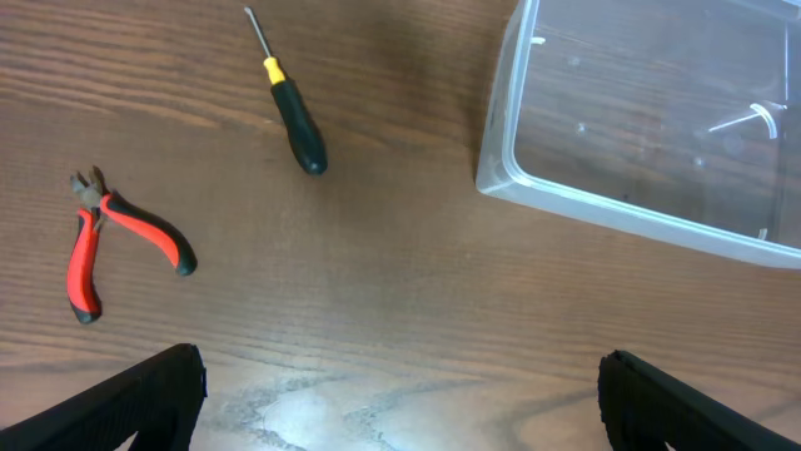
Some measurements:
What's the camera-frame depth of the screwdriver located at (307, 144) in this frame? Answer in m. 0.313 m or so.
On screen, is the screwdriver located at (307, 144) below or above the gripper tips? In the shot, the screwdriver located at (307, 144) is above the gripper tips.
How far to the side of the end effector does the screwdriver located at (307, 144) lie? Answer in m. Best guess: 0.074 m left.
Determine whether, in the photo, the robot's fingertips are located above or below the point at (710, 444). In the photo, the robot's fingertips are above the point at (710, 444).
